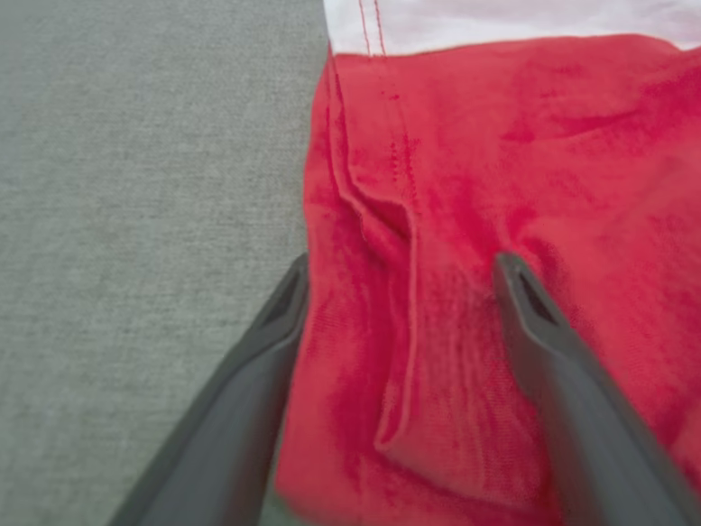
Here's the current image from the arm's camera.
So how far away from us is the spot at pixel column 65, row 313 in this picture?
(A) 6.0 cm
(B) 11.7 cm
B
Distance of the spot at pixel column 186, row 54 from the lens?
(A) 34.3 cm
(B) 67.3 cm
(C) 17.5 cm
C
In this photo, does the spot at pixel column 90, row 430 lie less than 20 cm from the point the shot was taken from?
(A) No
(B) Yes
B
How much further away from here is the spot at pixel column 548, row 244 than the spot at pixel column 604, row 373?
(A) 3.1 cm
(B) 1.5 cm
A
